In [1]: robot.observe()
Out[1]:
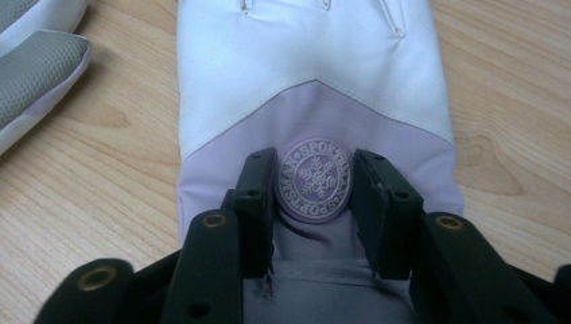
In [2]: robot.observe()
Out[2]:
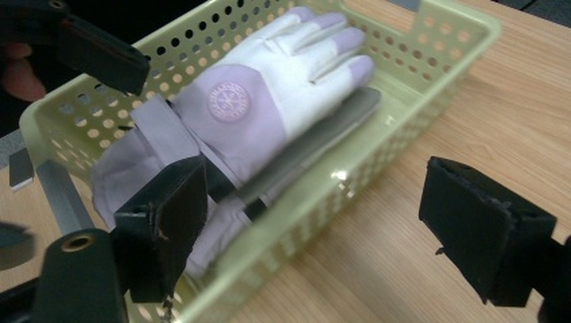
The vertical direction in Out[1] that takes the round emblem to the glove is up.
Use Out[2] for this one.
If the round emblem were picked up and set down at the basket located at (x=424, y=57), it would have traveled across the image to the right.
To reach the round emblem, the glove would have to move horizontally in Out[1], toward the right.
